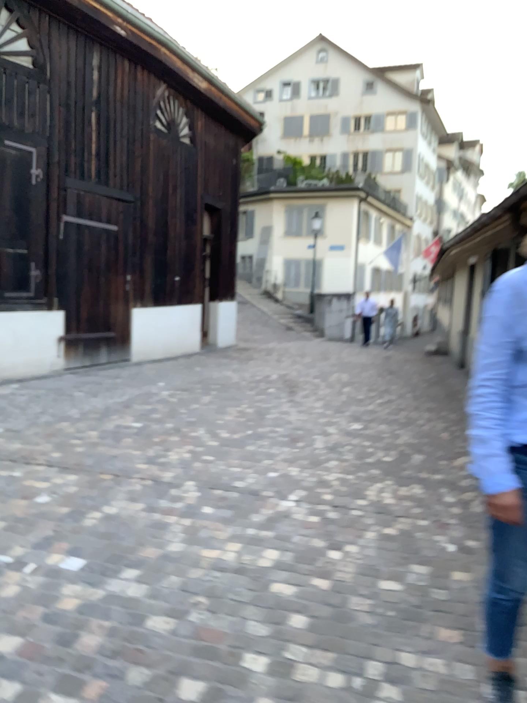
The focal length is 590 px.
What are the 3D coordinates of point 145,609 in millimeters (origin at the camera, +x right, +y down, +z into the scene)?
(-465, 1056, 2350)

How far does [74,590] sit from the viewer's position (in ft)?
8.12

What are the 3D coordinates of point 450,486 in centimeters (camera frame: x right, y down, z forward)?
(123, 93, 387)

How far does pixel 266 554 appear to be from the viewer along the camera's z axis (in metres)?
2.84

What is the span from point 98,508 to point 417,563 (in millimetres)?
1748

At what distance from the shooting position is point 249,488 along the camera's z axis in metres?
3.73

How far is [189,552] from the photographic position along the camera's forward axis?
285cm

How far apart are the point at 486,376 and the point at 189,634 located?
1.45m

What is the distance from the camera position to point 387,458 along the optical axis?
4.43 m

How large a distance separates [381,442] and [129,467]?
2.07 m

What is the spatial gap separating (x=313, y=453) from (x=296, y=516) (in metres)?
1.25

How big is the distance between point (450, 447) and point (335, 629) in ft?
9.27

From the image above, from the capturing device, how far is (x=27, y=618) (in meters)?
2.27

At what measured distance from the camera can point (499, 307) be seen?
1.62 metres

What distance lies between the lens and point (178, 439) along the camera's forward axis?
482 centimetres

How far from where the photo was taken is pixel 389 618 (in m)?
2.34

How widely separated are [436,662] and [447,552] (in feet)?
2.92

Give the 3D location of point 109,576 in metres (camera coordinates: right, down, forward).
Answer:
(-0.67, 1.02, 2.59)
